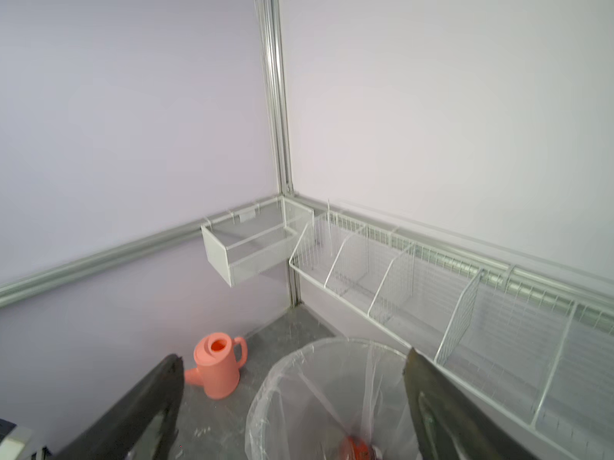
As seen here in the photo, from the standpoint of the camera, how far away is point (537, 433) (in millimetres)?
307

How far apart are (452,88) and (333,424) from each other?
23.02 inches

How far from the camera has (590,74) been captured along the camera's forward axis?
299 millimetres

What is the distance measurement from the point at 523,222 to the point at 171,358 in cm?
47.2

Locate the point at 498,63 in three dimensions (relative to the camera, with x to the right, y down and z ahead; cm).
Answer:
(25.4, -20.8, 35.2)

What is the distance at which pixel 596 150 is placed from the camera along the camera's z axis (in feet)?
1.036

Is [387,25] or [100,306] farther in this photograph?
[100,306]

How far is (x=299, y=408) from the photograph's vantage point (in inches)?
17.69

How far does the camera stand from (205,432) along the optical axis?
0.602 metres

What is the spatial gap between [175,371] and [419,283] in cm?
55.5

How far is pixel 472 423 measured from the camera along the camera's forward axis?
65mm

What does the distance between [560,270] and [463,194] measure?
15.5cm

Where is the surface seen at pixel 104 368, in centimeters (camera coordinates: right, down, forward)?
(-49.2, 31.3, 60.9)

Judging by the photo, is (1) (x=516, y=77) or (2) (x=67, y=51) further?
(2) (x=67, y=51)

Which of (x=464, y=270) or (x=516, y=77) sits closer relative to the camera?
(x=516, y=77)

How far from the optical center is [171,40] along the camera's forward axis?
52.6cm

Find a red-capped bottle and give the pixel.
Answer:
(357, 447)

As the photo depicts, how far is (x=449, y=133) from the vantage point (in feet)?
1.392
